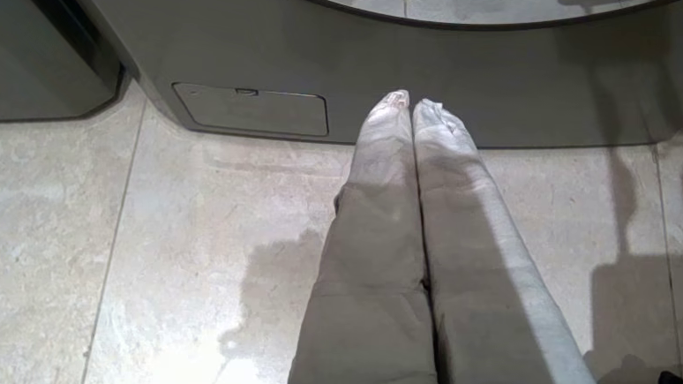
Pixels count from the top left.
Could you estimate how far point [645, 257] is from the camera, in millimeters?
It's roughly 710 millimeters from the lens.
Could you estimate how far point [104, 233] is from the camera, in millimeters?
It's roughly 736 millimeters from the lens.
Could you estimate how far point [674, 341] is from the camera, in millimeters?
It's roughly 680 millimeters from the lens.
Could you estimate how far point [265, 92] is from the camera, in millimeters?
It's roughly 617 millimeters from the lens.
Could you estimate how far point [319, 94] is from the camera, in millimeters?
It's roughly 610 millimeters from the lens.
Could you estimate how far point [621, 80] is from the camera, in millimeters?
It's roughly 561 millimeters from the lens.
